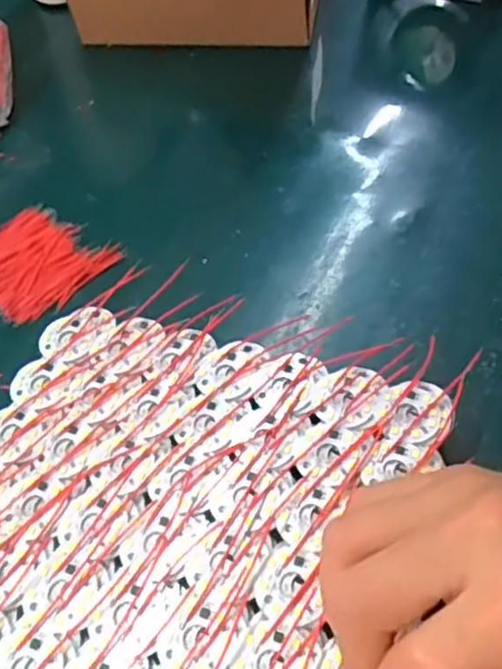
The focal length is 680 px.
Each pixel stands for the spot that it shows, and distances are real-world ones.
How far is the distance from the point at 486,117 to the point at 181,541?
0.392 meters

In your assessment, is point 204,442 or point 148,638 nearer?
point 148,638

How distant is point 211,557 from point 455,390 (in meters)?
0.142

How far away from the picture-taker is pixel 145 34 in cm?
57.6

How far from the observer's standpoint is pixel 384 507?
0.764ft

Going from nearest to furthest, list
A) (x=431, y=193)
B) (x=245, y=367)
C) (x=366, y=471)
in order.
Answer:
1. (x=366, y=471)
2. (x=245, y=367)
3. (x=431, y=193)

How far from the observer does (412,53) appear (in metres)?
0.647

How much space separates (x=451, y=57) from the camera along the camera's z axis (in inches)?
25.34

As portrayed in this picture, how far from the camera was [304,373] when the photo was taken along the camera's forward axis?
344 mm

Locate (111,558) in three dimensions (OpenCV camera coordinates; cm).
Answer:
(-6.1, 9.7, 29.5)

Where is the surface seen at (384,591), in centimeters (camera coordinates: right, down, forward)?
(4.1, 7.9, 21.1)

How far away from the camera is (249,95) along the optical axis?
1.859 feet

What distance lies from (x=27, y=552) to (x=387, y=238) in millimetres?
286

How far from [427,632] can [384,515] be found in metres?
0.039

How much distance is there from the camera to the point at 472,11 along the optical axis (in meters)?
0.607

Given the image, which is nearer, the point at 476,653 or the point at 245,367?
the point at 476,653

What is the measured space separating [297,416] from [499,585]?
0.484 ft

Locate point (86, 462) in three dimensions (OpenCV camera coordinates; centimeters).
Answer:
(-7.9, 6.1, 32.4)

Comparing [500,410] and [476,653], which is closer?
[476,653]

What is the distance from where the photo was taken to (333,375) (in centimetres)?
34.3

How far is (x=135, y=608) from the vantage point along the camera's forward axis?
0.923ft

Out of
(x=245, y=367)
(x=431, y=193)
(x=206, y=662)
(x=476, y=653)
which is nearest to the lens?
(x=476, y=653)

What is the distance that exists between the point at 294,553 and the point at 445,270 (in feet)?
0.701
